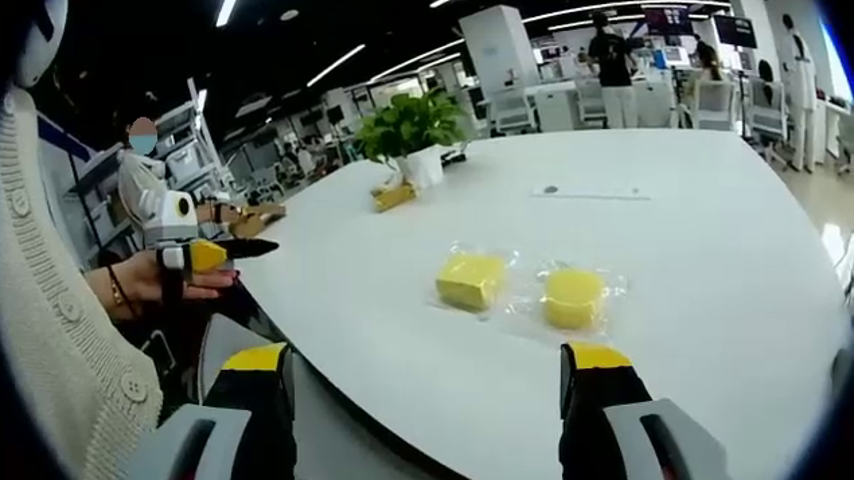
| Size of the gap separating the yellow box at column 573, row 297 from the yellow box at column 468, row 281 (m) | 0.08 |
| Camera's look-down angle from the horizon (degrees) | 28 |
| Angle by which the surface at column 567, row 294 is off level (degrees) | 4 |
